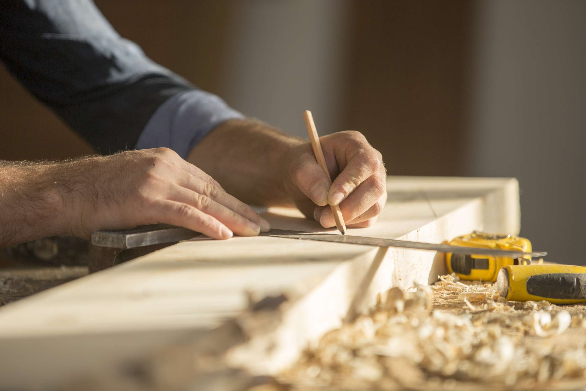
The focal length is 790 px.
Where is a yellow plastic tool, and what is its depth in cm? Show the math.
Location: (485, 261)
Endpoints: (446, 263), (530, 245)
Size in the image = √((530 - 446)² + (263 - 245)²) = 86 px
Physical size ≈ 7.1 cm
Distance from the camera = focal length × physical size / size in the image = 790 × 7.1 / 86 = 65.2 cm
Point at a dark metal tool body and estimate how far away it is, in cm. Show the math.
Location: (173, 234)
Endpoints: (92, 241), (546, 252)
Size in the image = √((546 - 92)² + (252 - 241)²) = 454 px
Physical size ≈ 35.2 cm
Distance from the camera = focal length × physical size / size in the image = 790 × 35.2 / 454 = 61.3 cm
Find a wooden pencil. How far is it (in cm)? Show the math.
Location: (323, 164)
Endpoints: (305, 110), (343, 234)
Size in the image = √((343 - 305)² + (234 - 110)²) = 130 px
Physical size ≈ 11.1 cm
Distance from the camera = focal length × physical size / size in the image = 790 × 11.1 / 130 = 67.5 cm
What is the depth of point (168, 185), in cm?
61.5
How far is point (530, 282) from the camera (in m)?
0.58
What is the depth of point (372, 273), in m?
0.57
